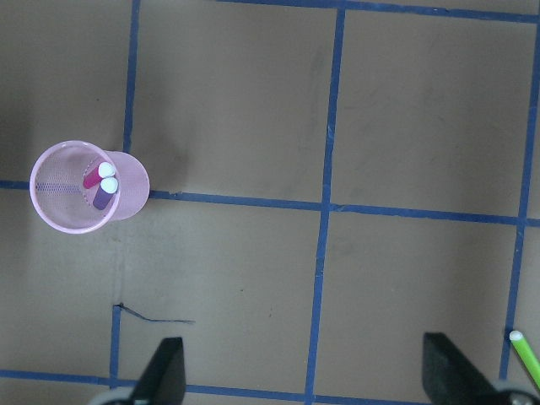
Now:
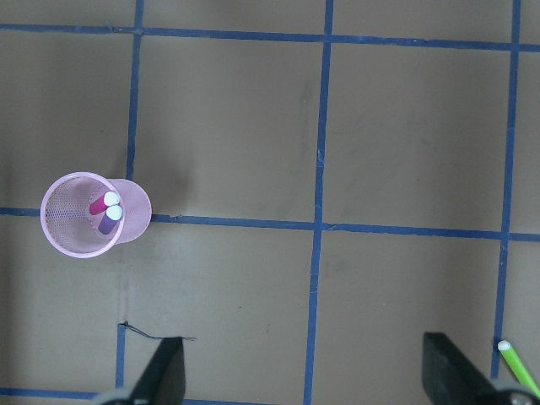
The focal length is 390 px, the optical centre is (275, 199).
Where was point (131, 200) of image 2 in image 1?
[128, 174]
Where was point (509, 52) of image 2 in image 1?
[535, 25]
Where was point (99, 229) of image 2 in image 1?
[94, 204]
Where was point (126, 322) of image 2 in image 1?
[121, 304]
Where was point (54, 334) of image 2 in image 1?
[46, 314]
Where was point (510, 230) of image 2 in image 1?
[528, 216]
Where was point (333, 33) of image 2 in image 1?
[348, 0]
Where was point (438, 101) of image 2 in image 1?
[457, 76]
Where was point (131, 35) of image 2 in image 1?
out of view
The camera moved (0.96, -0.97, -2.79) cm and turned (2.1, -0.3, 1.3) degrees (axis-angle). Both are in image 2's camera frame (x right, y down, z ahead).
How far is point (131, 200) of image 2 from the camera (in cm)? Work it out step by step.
Match in image 1: (128, 174)
Lens distortion: small
Without the rotation = (128, 174) rotated by (-2.1, 0.3, -1.3) degrees = (130, 192)
Shift in y = 192 - 200 = -8 px, too small to triangulate
Depth by eye: about 44.3 cm
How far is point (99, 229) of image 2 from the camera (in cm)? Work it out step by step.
Match in image 1: (94, 204)
Lens distortion: small
Without the rotation = (94, 204) rotated by (-2.1, 0.3, -1.3) degrees = (97, 222)
Shift in y = 222 - 229 = -7 px, too small to triangulate
Depth by eye: about 48.2 cm
